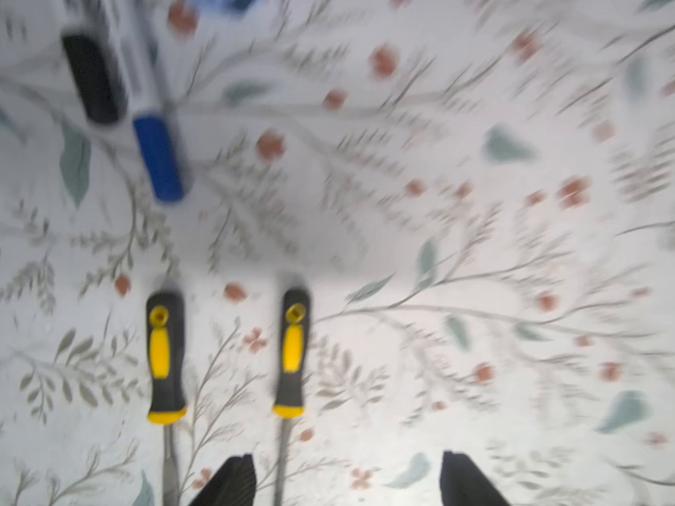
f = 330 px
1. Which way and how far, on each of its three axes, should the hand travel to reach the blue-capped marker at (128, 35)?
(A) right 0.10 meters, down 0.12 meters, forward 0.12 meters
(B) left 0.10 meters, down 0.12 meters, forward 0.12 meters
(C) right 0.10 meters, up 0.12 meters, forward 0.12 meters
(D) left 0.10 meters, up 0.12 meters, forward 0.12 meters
(D) left 0.10 meters, up 0.12 meters, forward 0.12 meters
